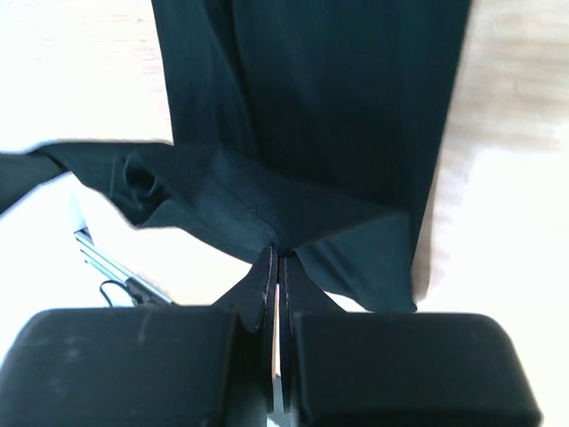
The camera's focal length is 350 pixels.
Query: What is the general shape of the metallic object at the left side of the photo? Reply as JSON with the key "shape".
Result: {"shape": "long and thin, like a rod"}
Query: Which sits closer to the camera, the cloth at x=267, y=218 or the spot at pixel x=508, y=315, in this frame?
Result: the cloth at x=267, y=218
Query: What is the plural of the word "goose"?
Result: Geese
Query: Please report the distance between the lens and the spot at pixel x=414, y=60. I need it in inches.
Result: 7.1 inches
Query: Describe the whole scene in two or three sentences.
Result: A dark green-blue piece of fabric lies on a pale, brightly lit surface, with part of it folded and bunched up. A black two-fingered gripper reaches in from the bottom of the view, with its tips at the fabric. At the left there is a metallic, rod-like object with a thin black cord beside it.
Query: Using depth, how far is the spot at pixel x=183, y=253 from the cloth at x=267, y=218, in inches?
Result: 12.4 inches
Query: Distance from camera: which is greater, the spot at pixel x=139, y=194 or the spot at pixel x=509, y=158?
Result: the spot at pixel x=139, y=194
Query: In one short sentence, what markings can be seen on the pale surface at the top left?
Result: It has faint streaks like wood grain.
